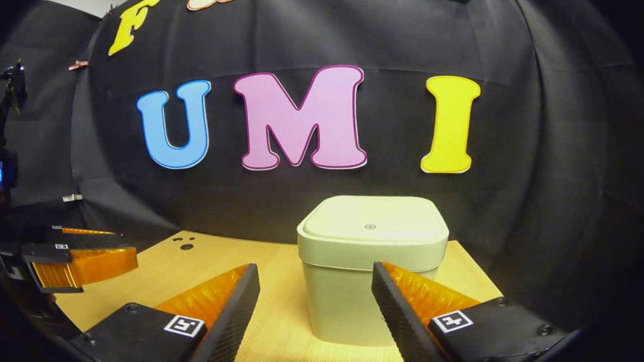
Operator: Give the depth of pixel [159, 150] relative to the camera. Answer in cm. Answer in JSON.
Robot: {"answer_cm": 63.5}
Operator: Tell me if pixel [452, 189] is farther away than pixel [246, 229]. Answer in JSON.
Robot: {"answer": false}
Operator: Depth of pixel [440, 279] from the viewer? Answer in cm. Answer in JSON.
Robot: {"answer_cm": 53.7}
Operator: Please report the distance between the lens and pixel [443, 201]. Answer in cm. Answer in JSON.
Robot: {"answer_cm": 63.2}
